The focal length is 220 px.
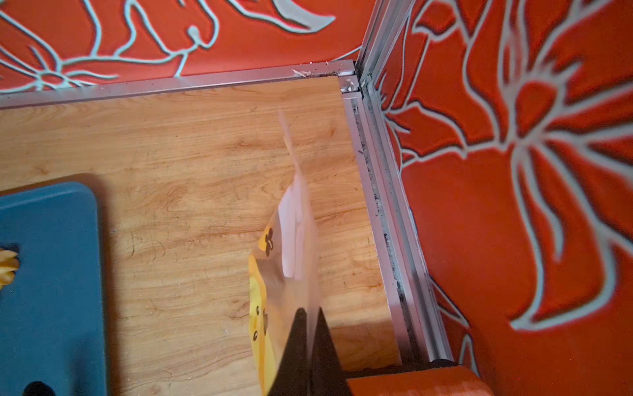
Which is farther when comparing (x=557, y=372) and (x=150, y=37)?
(x=150, y=37)

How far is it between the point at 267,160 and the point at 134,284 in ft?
0.668

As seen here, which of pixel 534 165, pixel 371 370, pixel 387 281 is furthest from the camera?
pixel 387 281

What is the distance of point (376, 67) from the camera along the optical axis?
1.184 ft

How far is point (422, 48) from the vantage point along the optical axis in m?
0.256

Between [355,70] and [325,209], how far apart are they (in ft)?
0.770

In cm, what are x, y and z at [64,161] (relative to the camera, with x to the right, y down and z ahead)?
(-31.2, -3.8, 28.2)

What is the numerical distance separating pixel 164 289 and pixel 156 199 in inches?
3.98

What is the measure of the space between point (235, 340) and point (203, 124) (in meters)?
0.259

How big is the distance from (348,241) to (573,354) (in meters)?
0.191

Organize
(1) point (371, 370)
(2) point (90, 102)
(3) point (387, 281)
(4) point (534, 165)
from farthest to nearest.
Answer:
(2) point (90, 102) > (3) point (387, 281) > (1) point (371, 370) > (4) point (534, 165)

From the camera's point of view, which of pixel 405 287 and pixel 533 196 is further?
pixel 405 287

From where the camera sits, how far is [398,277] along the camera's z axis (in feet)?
0.953

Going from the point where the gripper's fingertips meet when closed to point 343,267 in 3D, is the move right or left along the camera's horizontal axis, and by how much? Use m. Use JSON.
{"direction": "right", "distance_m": 0.041}

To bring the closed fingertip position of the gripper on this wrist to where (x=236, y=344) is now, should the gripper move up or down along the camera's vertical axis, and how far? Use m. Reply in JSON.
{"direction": "down", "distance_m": 0.104}

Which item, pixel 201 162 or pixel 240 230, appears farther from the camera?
pixel 201 162

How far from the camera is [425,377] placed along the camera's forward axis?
0.203 metres

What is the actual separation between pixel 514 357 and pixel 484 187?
14.6cm

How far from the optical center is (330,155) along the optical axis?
0.309 meters

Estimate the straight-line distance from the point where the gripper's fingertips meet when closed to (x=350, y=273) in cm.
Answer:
18.4

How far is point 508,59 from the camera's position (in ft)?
0.556

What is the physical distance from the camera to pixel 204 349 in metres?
0.240

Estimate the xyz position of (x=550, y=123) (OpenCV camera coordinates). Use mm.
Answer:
(164, -44, 150)

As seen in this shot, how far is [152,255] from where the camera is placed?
0.855 ft

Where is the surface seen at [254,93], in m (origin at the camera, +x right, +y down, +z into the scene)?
(-0.082, -0.137, 0.329)

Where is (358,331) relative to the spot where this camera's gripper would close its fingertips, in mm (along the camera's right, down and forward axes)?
(55, 96, 156)

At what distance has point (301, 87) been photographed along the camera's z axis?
0.338m
